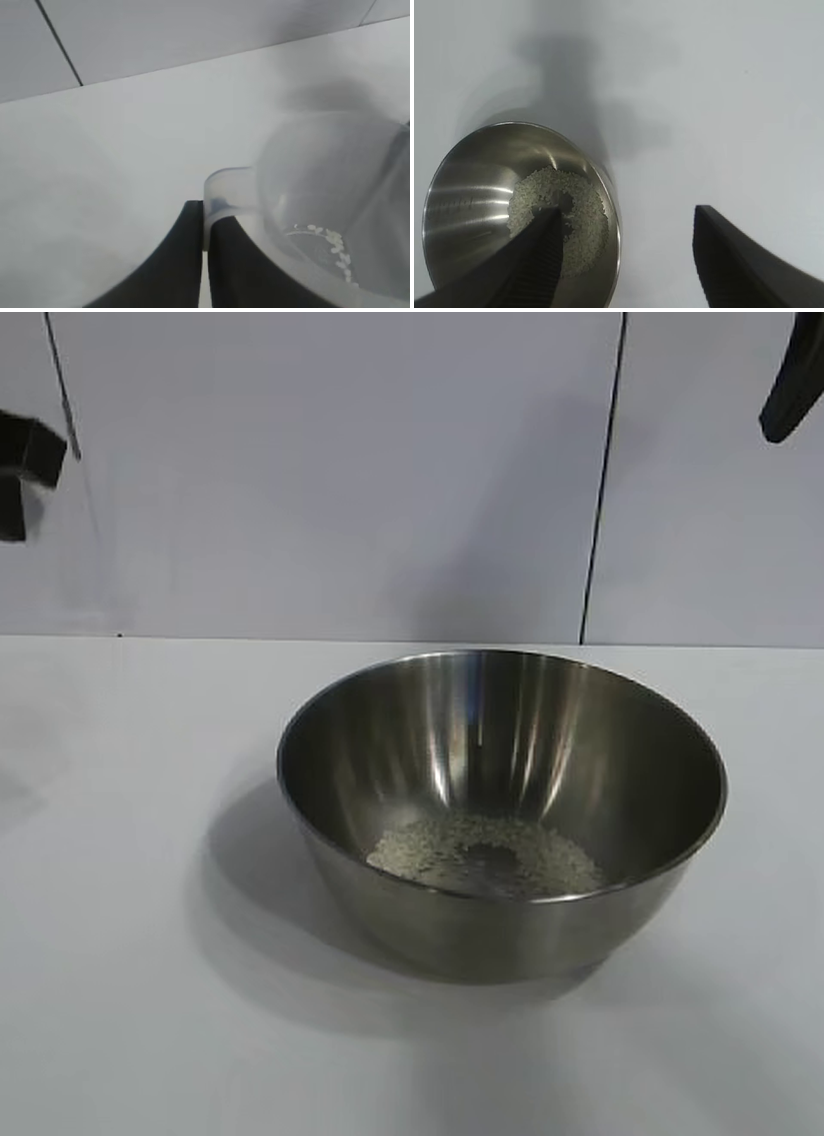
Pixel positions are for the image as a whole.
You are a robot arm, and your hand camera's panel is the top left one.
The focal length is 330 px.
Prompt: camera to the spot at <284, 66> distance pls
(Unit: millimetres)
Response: The spot at <284, 66> sits about 436 millimetres away.

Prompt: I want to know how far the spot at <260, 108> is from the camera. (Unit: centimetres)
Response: 39.9 centimetres or so.

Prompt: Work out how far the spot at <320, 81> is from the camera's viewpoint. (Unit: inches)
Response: Looks like 16.8 inches.

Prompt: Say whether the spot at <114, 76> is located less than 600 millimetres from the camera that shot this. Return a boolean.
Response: true

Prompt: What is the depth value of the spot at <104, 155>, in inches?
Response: The depth is 13.8 inches.

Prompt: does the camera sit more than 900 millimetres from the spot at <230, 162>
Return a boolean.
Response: false

